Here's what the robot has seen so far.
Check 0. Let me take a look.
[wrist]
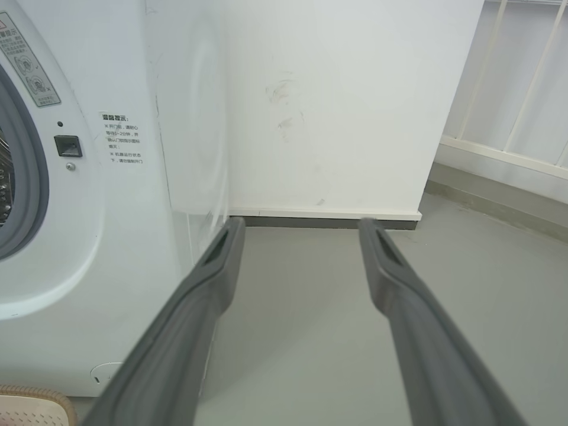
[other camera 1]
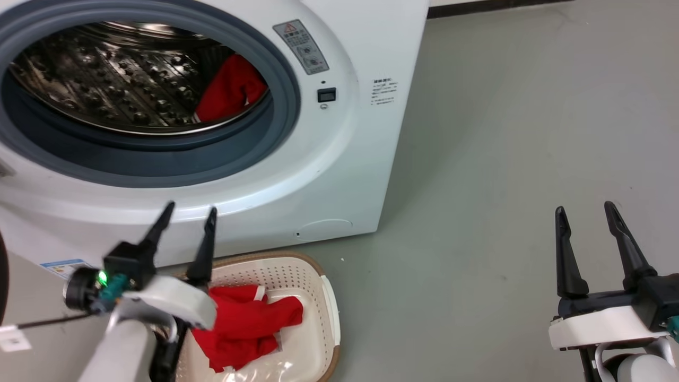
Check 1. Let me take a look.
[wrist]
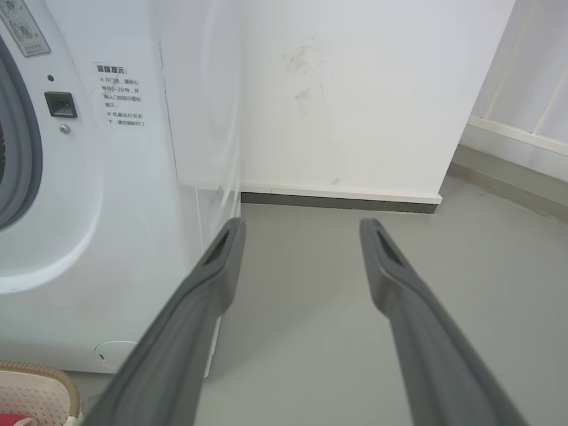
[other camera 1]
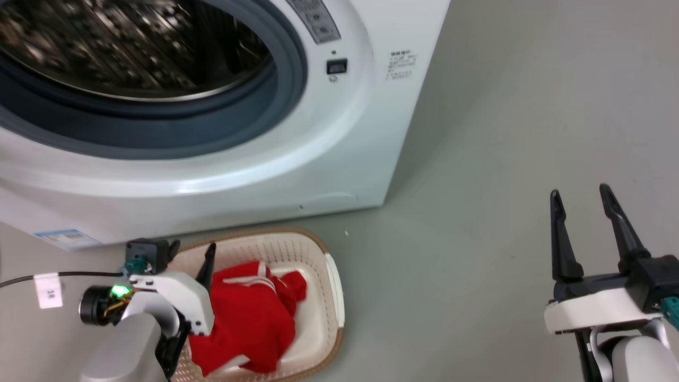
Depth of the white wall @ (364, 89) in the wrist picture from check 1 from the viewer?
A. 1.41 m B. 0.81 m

B. 0.81 m

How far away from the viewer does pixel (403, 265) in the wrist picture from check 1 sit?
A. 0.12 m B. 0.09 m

B. 0.09 m

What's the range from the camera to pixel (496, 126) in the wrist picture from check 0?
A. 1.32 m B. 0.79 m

A. 1.32 m

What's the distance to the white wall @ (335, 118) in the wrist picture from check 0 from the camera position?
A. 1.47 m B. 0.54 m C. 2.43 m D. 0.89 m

D. 0.89 m

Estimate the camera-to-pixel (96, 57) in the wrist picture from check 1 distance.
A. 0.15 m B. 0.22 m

B. 0.22 m

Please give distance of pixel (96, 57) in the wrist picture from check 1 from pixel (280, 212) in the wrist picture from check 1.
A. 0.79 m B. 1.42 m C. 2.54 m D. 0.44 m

A. 0.79 m

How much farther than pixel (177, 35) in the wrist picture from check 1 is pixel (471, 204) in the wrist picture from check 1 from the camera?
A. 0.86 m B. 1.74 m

A. 0.86 m

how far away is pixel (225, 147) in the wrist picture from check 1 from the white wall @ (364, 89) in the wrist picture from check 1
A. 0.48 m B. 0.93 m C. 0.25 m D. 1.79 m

A. 0.48 m

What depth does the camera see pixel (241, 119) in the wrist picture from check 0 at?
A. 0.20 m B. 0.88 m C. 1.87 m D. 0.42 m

B. 0.88 m

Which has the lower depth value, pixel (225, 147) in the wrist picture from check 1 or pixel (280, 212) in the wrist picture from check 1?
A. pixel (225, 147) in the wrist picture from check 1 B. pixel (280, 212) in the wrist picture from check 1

A. pixel (225, 147) in the wrist picture from check 1

